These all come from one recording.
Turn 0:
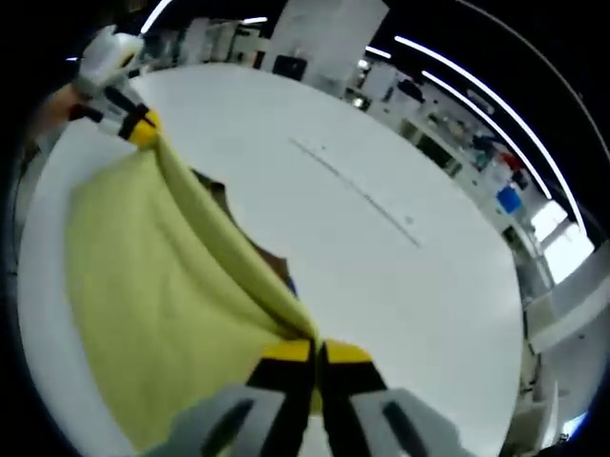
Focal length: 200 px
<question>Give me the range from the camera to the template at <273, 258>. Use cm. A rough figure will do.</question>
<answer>About 18 cm.</answer>
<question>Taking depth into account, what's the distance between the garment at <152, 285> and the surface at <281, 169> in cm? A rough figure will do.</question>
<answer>About 22 cm.</answer>
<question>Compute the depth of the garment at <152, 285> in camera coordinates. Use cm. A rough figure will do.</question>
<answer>About 11 cm.</answer>
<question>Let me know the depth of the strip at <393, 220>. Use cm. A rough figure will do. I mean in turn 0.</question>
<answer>About 29 cm.</answer>
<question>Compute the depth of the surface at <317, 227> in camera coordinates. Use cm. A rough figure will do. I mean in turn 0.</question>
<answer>About 22 cm.</answer>
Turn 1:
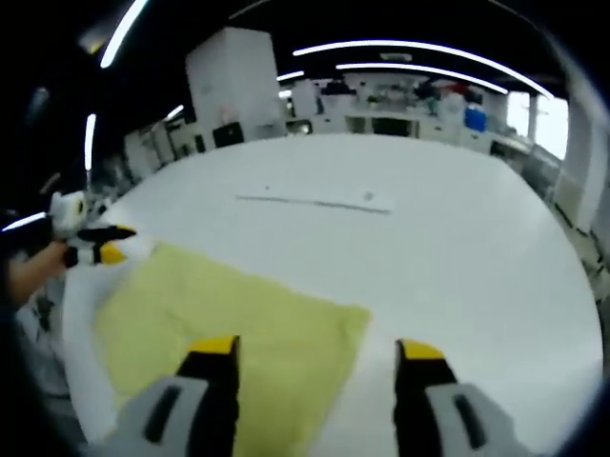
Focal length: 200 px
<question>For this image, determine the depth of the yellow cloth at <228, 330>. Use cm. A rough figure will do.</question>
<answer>About 16 cm.</answer>
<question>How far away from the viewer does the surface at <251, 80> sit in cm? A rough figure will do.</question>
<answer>About 190 cm.</answer>
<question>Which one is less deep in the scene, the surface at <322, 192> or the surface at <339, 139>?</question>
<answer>The surface at <322, 192>.</answer>
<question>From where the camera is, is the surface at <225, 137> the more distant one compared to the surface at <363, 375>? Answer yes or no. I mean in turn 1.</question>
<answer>Yes.</answer>
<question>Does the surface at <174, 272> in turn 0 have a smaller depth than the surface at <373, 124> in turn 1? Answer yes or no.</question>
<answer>Yes.</answer>
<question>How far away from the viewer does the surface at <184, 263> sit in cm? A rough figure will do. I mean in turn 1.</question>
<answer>About 24 cm.</answer>
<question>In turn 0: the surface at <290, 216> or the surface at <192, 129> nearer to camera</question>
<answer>The surface at <290, 216>.</answer>
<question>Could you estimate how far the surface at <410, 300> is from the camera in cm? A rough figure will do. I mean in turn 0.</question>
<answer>About 21 cm.</answer>
